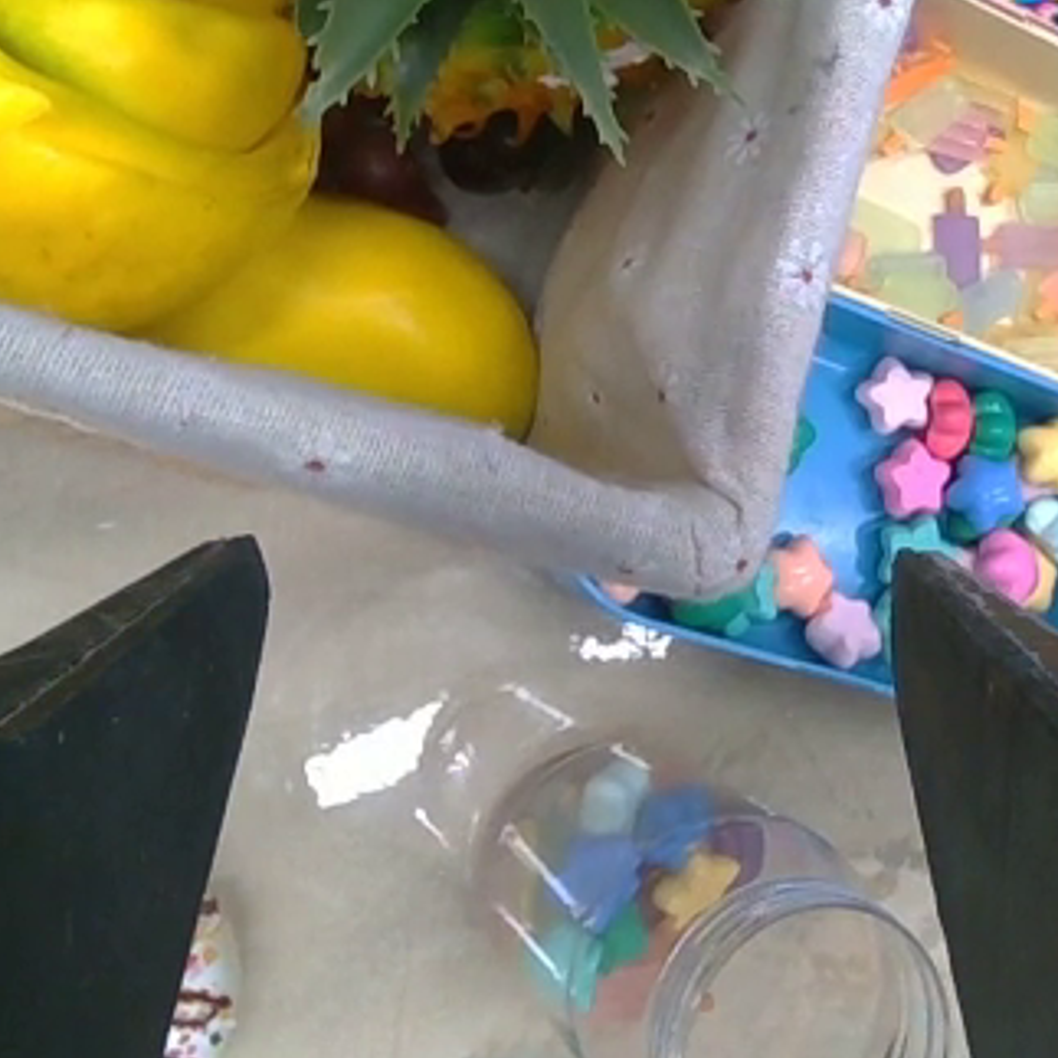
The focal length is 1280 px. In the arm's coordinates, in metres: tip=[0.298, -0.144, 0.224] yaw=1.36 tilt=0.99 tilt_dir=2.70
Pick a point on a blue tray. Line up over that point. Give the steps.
Blue tray: at (830, 499)
Spot straight below the gripper: (506, 558)
Gap right in the picture ≈ 0.143 m
Gap up in the picture ≈ 0.007 m
Picture right, in the arm's axes = (cos(yaw), sin(yaw)) = (cos(1.36), sin(1.36)) = (0.209, 0.978)
Picture up, in the arm's axes = (-sin(yaw), cos(yaw)) = (-0.978, 0.209)
Move = gap right × picture right + gap up × picture up = 0.143 × (0.209, 0.978) + 0.007 × (-0.978, 0.209) = (0.023, 0.141) m
Target = tip + move = (0.298, -0.144) + (0.023, 0.141) = (0.321, -0.003) m
Distance to move = √(0.023² + 0.141²) = 0.143 m
Already lined up (within 0.02 m)? 0.143 ≥ 0.02, so no
